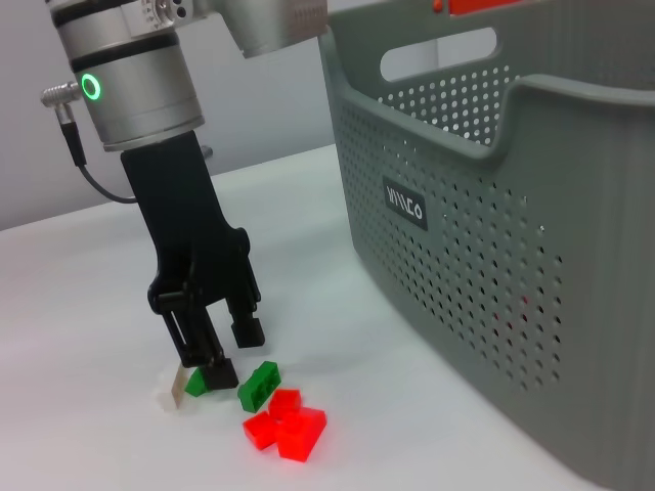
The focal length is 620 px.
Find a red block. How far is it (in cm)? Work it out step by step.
Position in the image: (301, 429)
Edges: (284, 457), (311, 409)
Span in pixels = √((311 - 284)² + (457 - 409)²) = 55 px
Physical span ≈ 3.1 cm
Depth = focal length · physical span / span in pixels = 620 · 3.1 / 55 = 34.9 cm
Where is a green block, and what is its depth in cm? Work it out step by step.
Position in the image: (260, 386)
Edges: (242, 405), (276, 368)
Span in pixels = √((276 - 242)² + (405 - 368)²) = 50 px
Physical span ≈ 3.3 cm
Depth = focal length · physical span / span in pixels = 620 · 3.3 / 50 = 40.9 cm
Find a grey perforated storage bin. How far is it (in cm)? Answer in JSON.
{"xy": [519, 266], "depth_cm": 28.3}
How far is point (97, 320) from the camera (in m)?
0.514
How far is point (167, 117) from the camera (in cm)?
32.8
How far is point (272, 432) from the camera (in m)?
0.363
